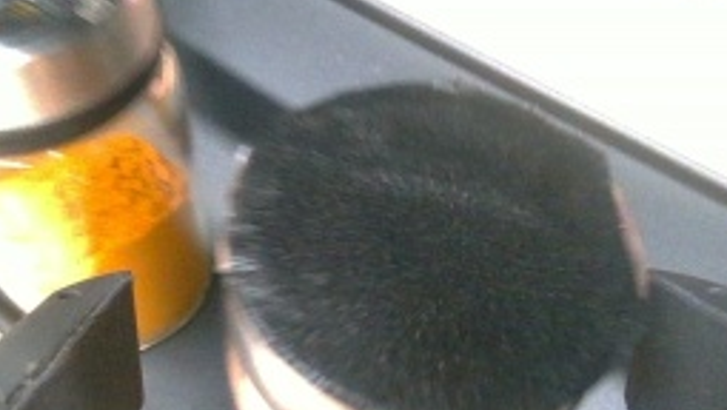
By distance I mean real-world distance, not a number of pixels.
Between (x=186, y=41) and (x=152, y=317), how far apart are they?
0.15 metres

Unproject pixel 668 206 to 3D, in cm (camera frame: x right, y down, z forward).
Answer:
(11.7, 0.1, 24.6)

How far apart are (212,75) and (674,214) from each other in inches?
7.59

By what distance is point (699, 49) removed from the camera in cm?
31.1

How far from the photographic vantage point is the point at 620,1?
33.1 cm

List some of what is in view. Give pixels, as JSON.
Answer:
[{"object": "black-lidded jar", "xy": [426, 317]}, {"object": "orange spice jar", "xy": [44, 132]}, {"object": "dark black lid", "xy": [434, 243]}]

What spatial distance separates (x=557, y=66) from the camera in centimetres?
29.4

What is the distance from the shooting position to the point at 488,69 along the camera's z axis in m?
0.28

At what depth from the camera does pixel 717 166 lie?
260mm

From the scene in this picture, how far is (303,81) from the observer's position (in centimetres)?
26.9

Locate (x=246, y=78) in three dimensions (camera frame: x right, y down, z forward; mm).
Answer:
(-50, -54, 266)

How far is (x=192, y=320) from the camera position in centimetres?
19.7

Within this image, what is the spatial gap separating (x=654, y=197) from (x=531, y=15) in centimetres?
11.7

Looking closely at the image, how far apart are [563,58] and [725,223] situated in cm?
10.3

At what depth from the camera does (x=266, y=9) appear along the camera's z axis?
296 millimetres
